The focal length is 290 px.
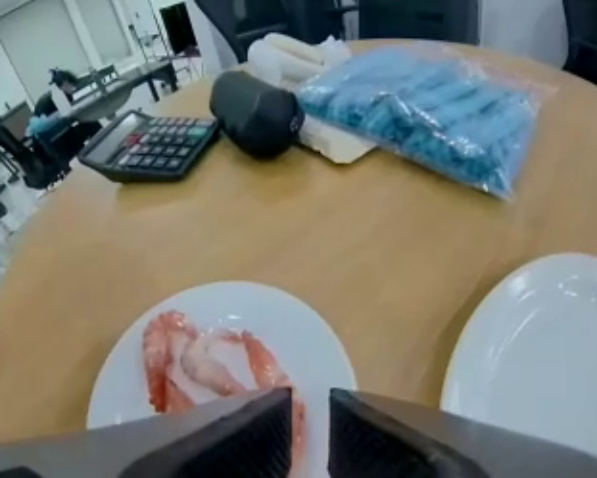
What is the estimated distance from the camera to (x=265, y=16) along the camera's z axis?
134.0 cm

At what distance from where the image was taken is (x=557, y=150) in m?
0.242

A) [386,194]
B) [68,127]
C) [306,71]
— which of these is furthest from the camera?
[68,127]

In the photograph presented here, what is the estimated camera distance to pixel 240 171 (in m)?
0.285

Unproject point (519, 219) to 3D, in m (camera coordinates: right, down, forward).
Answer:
(0.173, -0.016, 0.192)

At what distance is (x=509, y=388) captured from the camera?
0.117 meters

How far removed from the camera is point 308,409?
131 mm

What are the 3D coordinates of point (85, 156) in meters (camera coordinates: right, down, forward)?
(-0.251, -0.098, 0.294)

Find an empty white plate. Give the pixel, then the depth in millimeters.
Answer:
(549, 359), 121 millimeters

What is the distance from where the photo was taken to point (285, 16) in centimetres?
141.1

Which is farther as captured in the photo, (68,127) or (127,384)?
(68,127)

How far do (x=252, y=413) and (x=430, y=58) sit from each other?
0.409m

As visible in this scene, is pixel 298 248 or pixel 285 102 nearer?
pixel 298 248

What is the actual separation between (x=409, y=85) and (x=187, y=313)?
29.3 centimetres

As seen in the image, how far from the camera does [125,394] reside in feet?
0.469

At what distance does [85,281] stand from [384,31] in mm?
1624

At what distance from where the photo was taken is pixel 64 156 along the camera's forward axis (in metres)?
1.732

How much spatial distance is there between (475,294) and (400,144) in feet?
0.507
